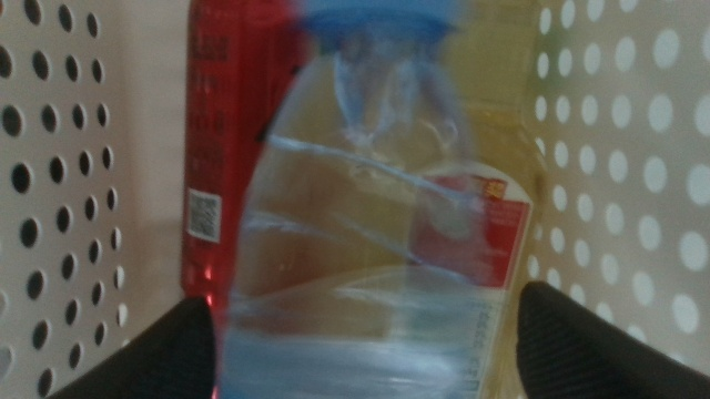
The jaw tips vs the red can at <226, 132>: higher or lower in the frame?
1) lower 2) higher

1)

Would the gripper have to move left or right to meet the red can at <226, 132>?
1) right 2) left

2)

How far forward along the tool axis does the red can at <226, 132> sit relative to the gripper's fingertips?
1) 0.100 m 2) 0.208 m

1)

